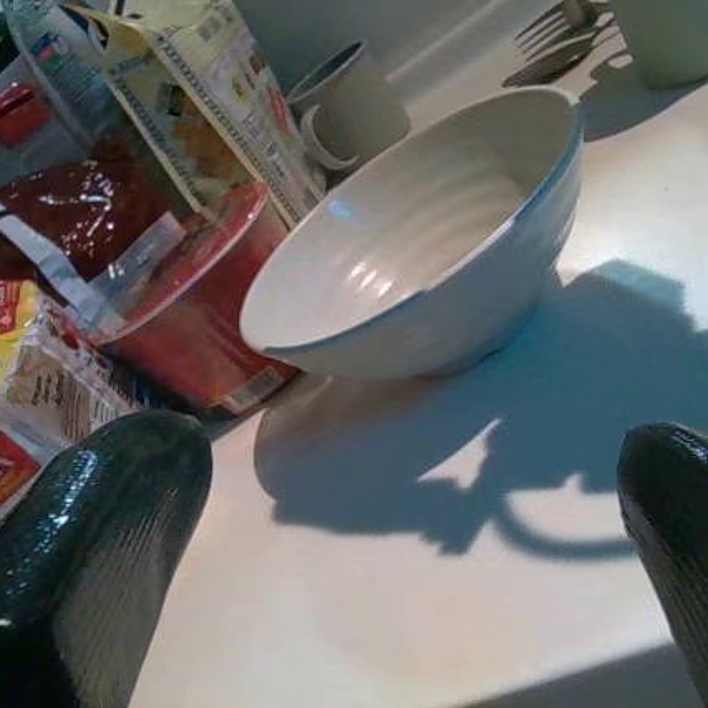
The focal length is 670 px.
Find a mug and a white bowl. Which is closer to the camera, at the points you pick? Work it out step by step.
Mug: pixel (335, 98), depth ≈ 55.4 cm
White bowl: pixel (415, 269), depth ≈ 34.4 cm
Depths: 34.4 < 55.4
Closer: white bowl
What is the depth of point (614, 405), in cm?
22.8
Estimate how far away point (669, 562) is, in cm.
8.6
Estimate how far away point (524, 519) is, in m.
0.217
